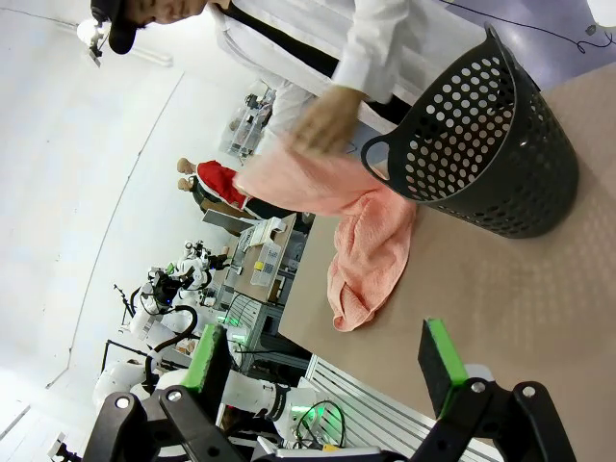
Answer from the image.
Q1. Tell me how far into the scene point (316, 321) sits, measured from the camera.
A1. 1.01 m

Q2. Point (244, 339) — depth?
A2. 2.10 m

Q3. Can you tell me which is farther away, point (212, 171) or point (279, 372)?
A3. point (212, 171)

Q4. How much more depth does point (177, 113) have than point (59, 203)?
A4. 0.67 m

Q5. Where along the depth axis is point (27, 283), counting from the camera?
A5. 3.14 m

